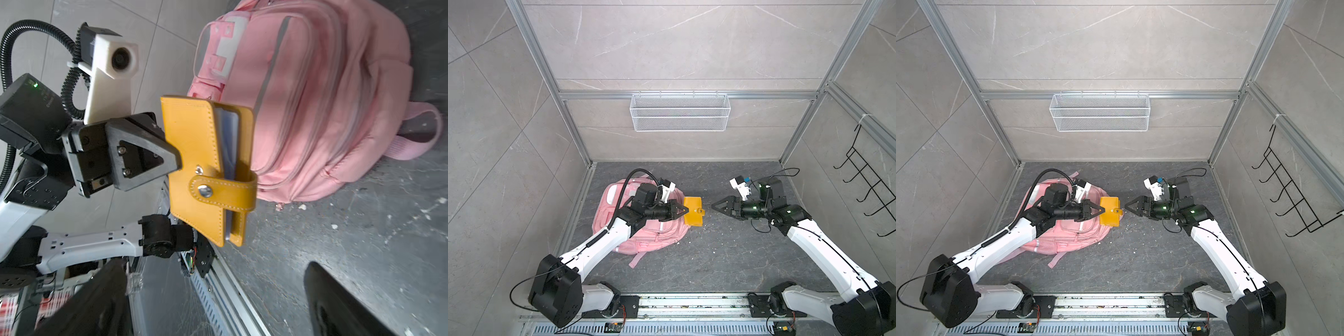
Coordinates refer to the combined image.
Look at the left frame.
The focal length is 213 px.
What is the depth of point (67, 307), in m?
0.067
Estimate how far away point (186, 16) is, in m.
0.703
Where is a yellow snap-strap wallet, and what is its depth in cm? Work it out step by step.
Position in the image: (198, 162)
Opposite edges: (207, 99), (213, 243)
Size in pixels = sqrt((213 - 207)^2 + (243 - 99)^2) = 144 px
Real size ≈ 10.3 cm
Distance from the camera = focal length * real size / size in pixels = 213 * 10.3 / 144 = 15.2 cm
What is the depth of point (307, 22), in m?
0.265
